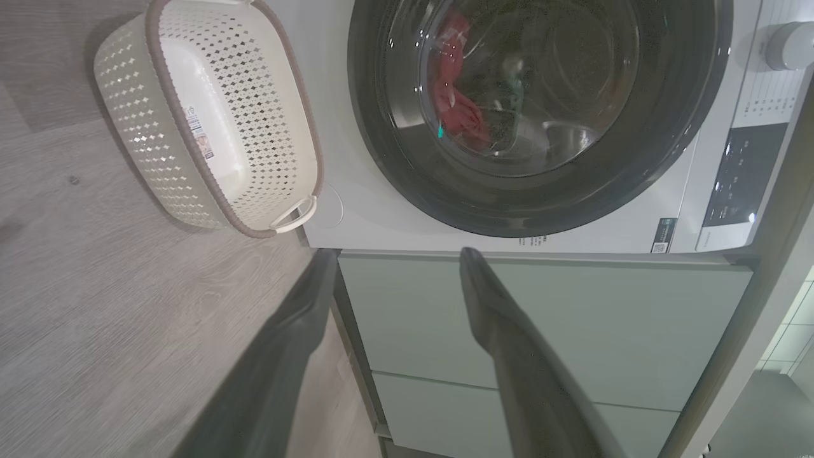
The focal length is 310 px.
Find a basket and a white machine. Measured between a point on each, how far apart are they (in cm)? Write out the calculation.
Basket: pixel (199, 80), depth ~ 50.1 cm
White machine: pixel (688, 212), depth ~ 49.2 cm
Gap in the image plane ~ 82.9 cm
Depth gap = 50.1 - 49.2 = 0.9 cm
Straight-line distance = sqrt(gap in the image plane**2 + depth gap**2) = sqrt(82.9**2 + 0.9**2) = 82.9 cm
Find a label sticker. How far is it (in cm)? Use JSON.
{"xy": [662, 239], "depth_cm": 52.2}
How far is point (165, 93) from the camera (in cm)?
30.9
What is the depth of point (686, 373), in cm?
65.4
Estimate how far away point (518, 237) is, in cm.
54.4
